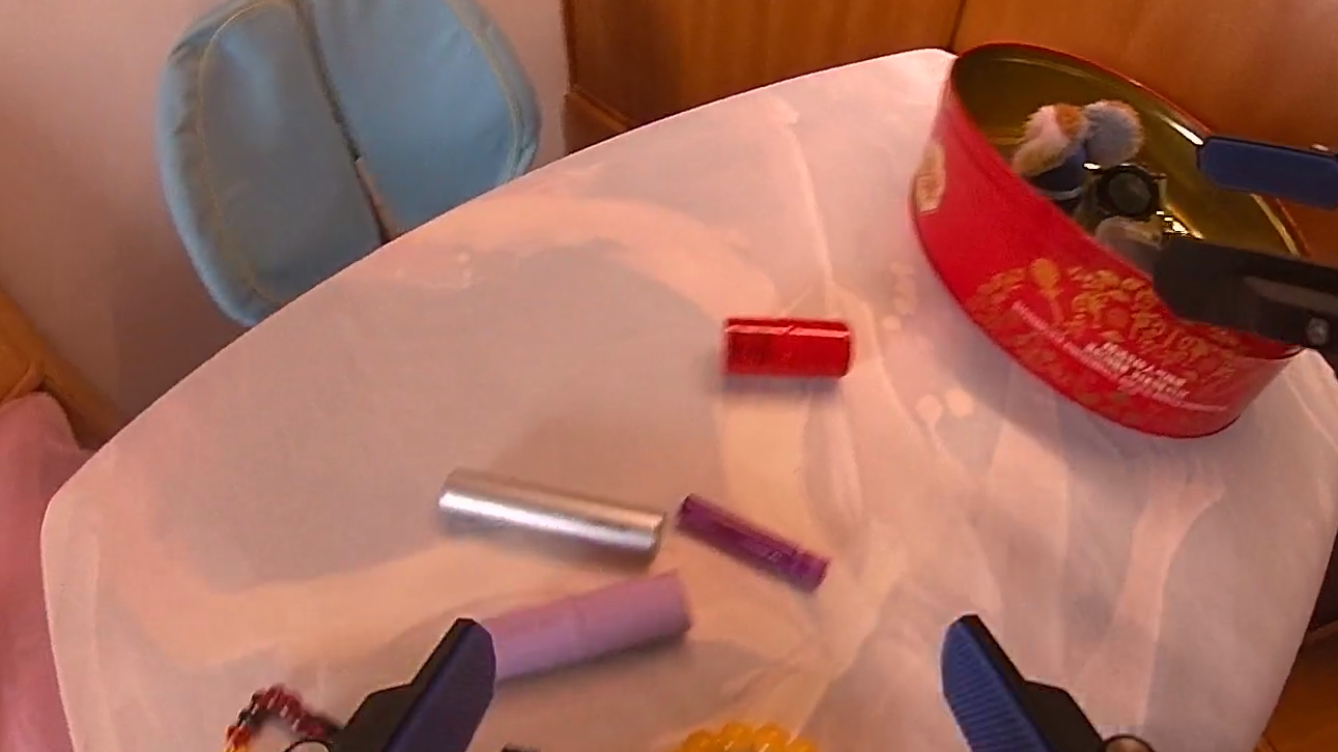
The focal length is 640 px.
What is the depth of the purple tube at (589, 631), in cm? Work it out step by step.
Real span ≈ 2.3 cm
Endpoints: (579, 593), (597, 659)
Span in pixels = √((597 − 579)² + (659 − 593)²) = 68 px
Distance = focal length × real span ÷ span in pixels = 640 × 2.3 ÷ 68 = 21.6 cm
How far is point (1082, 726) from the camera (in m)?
0.076
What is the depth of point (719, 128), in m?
0.370
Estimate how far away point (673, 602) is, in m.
0.207
